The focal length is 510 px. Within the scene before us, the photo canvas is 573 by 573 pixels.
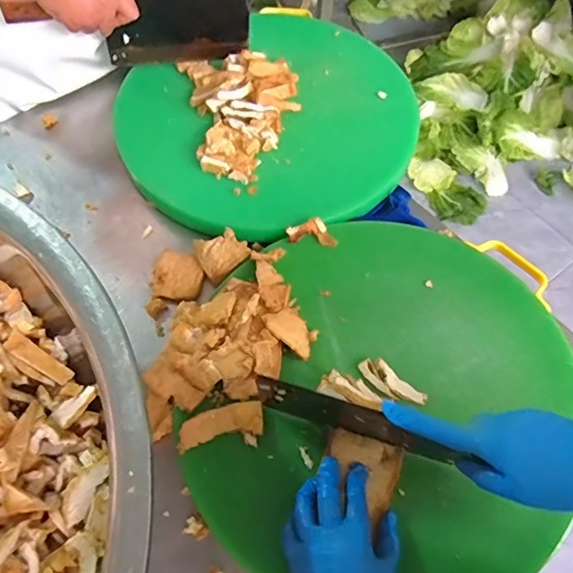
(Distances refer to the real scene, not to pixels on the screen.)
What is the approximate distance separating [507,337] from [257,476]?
11.80 inches

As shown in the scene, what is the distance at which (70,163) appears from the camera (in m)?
0.70

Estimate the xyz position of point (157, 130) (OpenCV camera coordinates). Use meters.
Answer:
(-0.171, -0.205, 0.683)

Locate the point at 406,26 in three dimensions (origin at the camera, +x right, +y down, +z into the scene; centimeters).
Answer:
(50.3, -108.7, 217.4)

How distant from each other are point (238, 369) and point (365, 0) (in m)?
2.30

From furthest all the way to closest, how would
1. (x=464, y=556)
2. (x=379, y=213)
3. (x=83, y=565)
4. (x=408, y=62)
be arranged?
(x=408, y=62) > (x=379, y=213) > (x=464, y=556) > (x=83, y=565)

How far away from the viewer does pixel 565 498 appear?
341mm

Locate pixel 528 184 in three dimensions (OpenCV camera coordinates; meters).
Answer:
(0.848, -0.354, 1.779)

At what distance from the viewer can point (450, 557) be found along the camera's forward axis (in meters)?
0.44

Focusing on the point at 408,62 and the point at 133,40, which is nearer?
the point at 133,40

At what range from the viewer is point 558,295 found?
5.058 ft

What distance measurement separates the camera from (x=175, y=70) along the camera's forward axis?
2.439ft

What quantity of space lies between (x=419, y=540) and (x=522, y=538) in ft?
0.29

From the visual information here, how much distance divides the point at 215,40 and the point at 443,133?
1288 millimetres

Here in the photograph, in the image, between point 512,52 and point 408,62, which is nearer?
point 512,52

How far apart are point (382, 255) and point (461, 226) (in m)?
1.18

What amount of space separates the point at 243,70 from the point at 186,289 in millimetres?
319

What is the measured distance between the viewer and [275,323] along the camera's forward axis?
524 millimetres

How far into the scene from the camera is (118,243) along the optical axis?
63.7 cm

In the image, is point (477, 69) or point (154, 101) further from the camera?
point (477, 69)

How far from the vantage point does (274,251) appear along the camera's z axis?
0.58 m

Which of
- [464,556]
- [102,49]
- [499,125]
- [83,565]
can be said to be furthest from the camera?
[499,125]

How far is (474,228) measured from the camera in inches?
66.28
